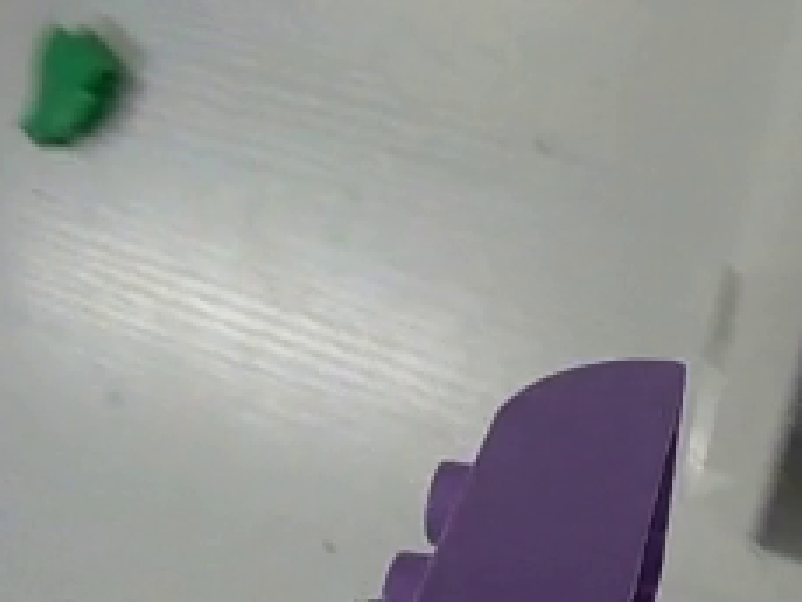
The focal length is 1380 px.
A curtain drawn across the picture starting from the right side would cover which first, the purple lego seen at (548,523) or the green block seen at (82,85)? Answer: the purple lego
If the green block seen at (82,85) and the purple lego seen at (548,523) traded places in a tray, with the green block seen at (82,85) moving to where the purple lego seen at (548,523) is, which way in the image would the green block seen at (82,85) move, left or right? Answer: right
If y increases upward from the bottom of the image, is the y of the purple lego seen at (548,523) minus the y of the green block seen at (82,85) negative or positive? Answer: negative
